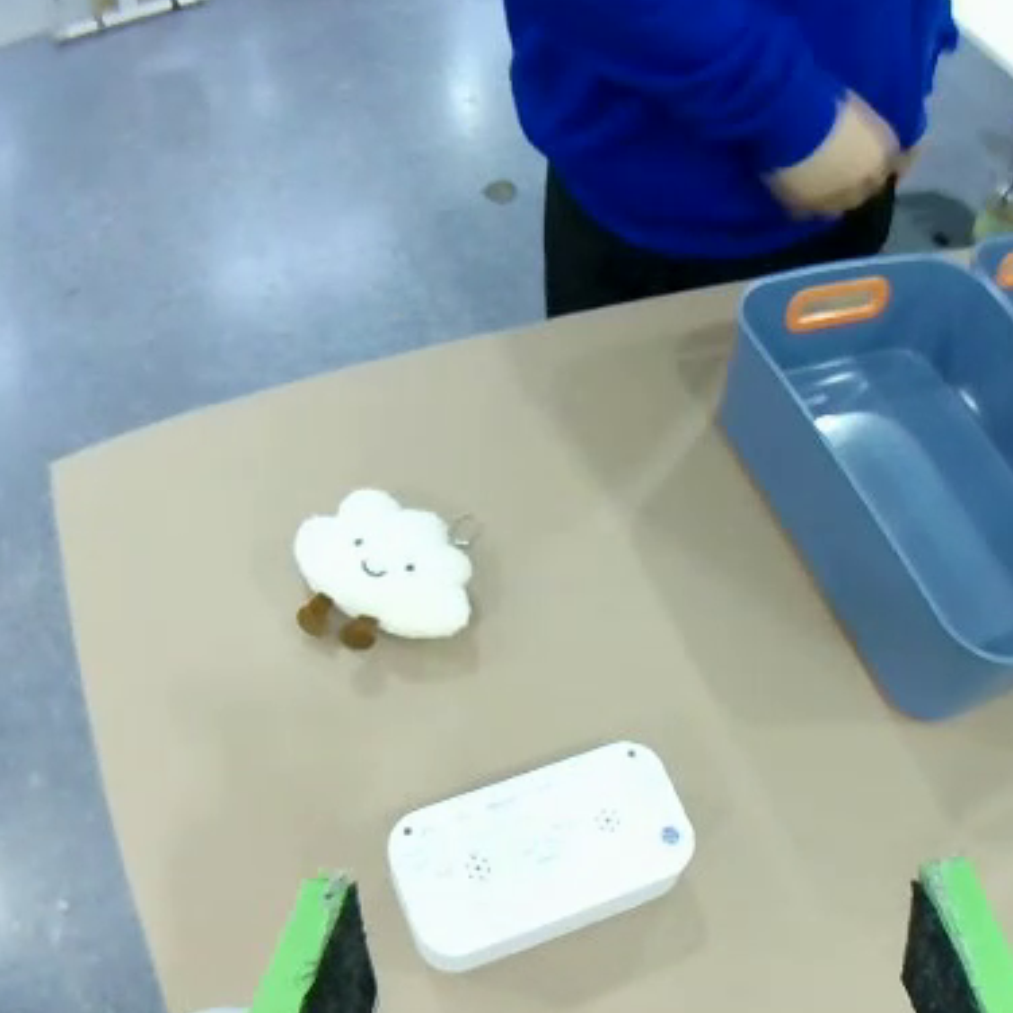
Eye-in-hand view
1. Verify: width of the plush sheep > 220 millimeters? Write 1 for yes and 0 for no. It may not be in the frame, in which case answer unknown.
0
